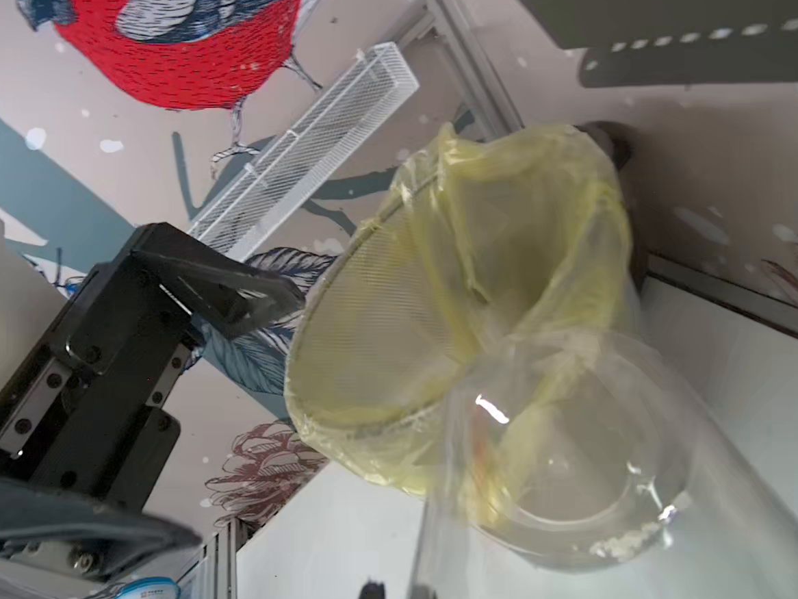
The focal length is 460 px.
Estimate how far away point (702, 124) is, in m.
0.411
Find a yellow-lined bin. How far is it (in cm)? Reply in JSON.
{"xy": [454, 279], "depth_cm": 45.8}
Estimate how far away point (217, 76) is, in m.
0.560
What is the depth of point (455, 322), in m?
0.486
